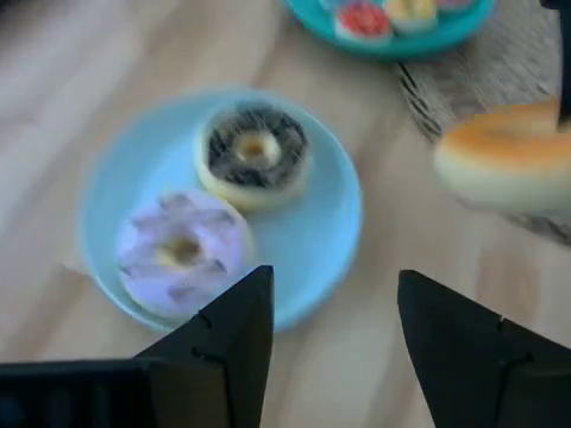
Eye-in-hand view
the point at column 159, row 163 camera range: 0.29 meters
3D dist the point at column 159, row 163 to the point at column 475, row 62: 0.29 meters
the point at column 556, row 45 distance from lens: 0.36 meters
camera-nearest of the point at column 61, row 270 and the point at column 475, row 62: The point at column 61, row 270
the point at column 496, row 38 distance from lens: 0.36 meters
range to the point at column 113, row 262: 0.25 meters
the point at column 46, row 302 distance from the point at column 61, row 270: 0.02 meters
